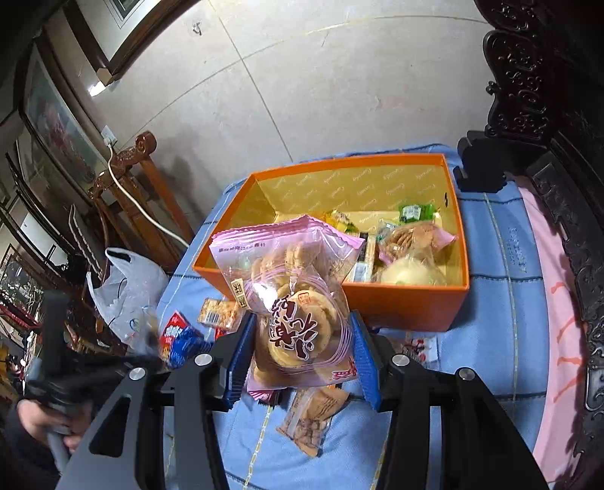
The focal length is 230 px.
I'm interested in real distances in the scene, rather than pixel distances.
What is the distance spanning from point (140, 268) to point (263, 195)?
0.57m

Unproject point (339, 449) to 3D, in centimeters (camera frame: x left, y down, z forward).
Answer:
(-4.2, 22.3, 19.3)

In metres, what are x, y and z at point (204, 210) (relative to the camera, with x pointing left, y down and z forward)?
(0.371, -0.169, 0.798)

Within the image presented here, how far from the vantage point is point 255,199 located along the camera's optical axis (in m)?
0.41

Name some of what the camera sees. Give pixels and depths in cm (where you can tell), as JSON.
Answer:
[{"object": "brittle bar", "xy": [219, 313], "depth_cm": 34.4}, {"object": "white plastic bag", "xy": [128, 287], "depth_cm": 61.5}, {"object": "orange box", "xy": [408, 305], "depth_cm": 19.9}, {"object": "red-blue pack", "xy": [181, 339], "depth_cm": 30.7}, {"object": "clear biscuit pack", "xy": [302, 333]}]

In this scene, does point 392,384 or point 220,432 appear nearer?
point 392,384

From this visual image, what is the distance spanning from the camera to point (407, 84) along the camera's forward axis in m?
0.30

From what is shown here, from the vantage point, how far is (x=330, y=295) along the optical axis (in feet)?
0.36

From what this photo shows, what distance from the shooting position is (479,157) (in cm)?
28.0

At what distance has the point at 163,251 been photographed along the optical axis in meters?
0.74

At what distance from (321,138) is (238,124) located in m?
0.20

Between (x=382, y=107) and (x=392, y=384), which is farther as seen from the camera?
(x=382, y=107)

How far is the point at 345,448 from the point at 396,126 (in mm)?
531

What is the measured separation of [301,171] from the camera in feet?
1.22

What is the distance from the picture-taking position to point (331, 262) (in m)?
0.12

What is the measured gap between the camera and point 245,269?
0.12 metres

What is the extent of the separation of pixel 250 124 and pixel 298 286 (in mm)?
493

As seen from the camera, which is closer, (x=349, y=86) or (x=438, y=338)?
(x=438, y=338)
